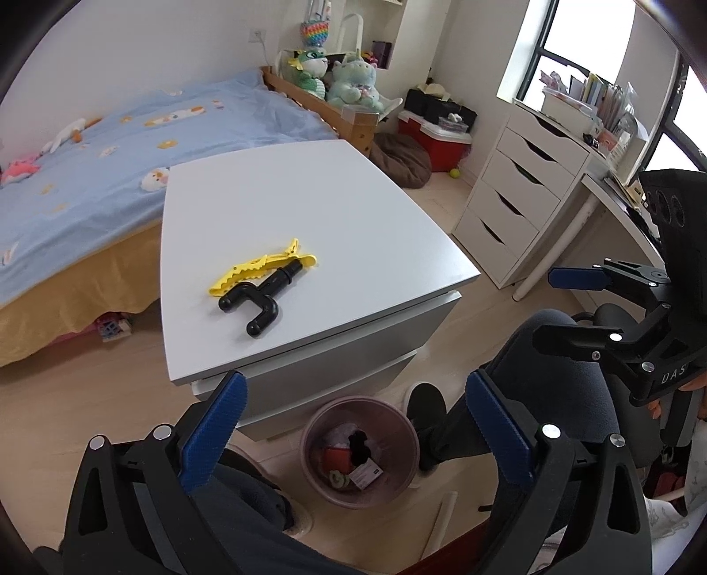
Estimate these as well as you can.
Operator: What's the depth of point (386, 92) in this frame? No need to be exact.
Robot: 131 cm
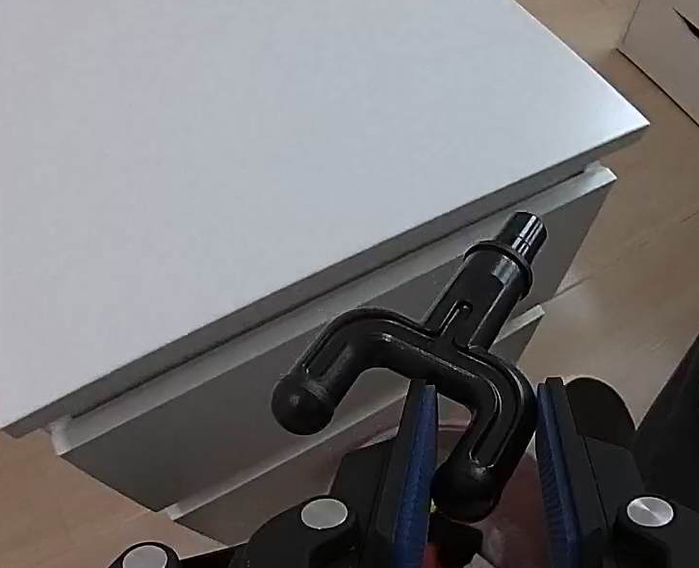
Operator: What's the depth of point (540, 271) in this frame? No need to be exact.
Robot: 38 cm
